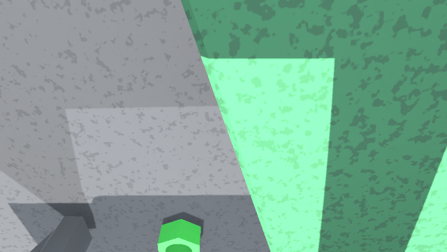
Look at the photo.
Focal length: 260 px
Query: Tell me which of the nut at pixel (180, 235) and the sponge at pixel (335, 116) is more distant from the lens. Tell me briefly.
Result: Probably the nut.
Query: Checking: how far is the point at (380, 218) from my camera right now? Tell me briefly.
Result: 47 mm.
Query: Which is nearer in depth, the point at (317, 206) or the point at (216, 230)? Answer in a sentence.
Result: The point at (317, 206) is closer.
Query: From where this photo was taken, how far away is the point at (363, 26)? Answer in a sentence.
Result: I'd say 28 mm.
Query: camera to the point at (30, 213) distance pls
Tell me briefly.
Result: Close to 101 mm.
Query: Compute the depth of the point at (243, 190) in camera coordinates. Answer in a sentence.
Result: I'd say 94 mm.
